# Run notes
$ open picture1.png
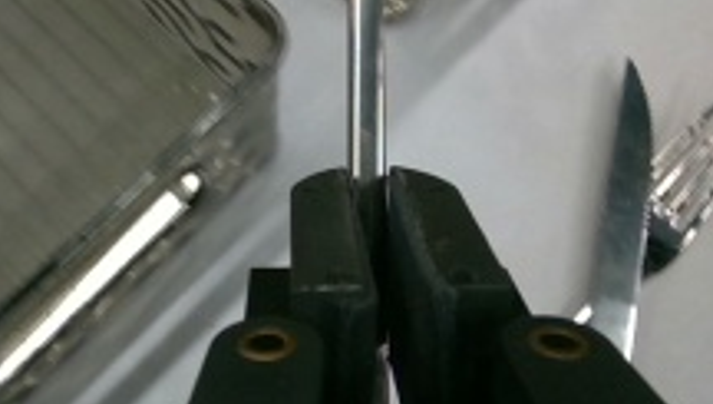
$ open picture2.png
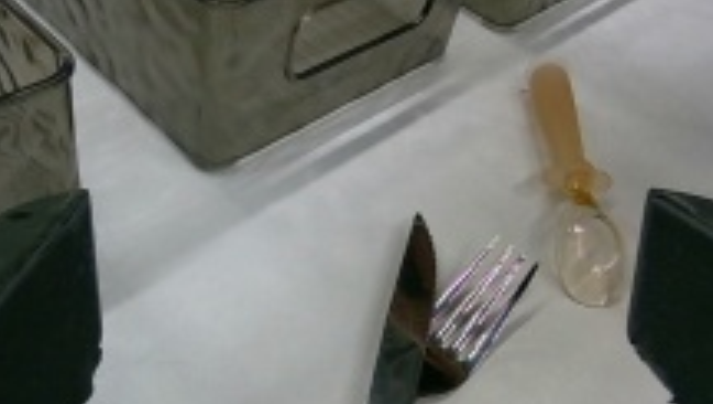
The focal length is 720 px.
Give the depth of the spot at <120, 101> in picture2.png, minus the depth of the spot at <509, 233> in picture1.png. 0.06 m
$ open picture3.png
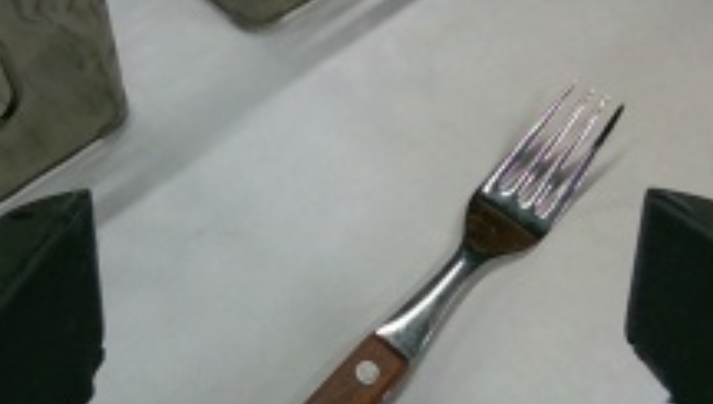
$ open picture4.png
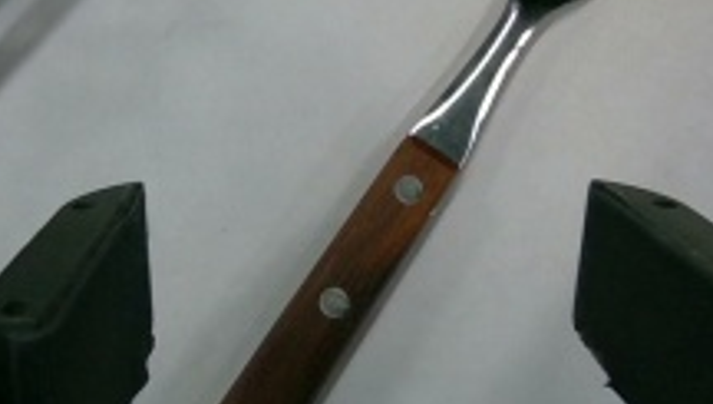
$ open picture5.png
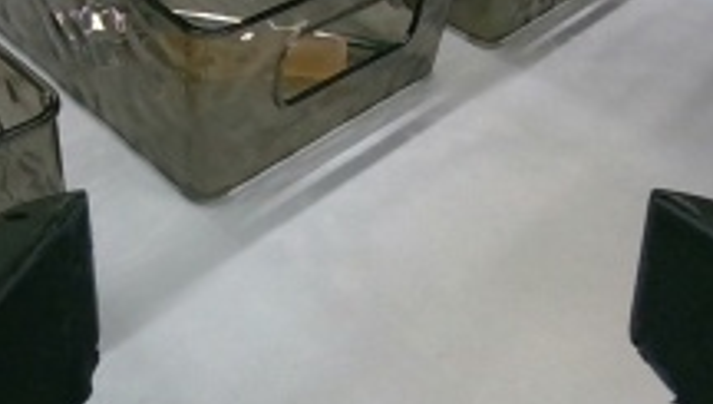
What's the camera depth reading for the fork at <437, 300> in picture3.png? 0.20 m
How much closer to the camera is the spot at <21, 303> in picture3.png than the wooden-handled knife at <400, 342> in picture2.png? 0.16 m
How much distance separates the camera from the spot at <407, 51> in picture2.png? 0.32 m
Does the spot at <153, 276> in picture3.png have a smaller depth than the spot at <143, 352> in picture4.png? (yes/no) No
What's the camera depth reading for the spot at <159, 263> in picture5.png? 0.25 m
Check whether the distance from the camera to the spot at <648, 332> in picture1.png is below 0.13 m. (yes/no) No
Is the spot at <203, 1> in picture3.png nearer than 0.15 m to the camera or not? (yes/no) No
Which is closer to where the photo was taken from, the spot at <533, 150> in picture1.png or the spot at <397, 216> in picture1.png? The spot at <397, 216> in picture1.png
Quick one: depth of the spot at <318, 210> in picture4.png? 0.15 m
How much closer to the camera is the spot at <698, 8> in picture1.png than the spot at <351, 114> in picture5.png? 0.06 m
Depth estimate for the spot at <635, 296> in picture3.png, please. 0.10 m
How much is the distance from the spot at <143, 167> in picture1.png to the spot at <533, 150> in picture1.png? 0.13 m
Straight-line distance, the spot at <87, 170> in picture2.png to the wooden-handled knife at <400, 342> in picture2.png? 0.13 m
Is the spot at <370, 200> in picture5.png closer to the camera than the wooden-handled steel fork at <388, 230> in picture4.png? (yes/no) No
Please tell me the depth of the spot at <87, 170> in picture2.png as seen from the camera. 0.26 m
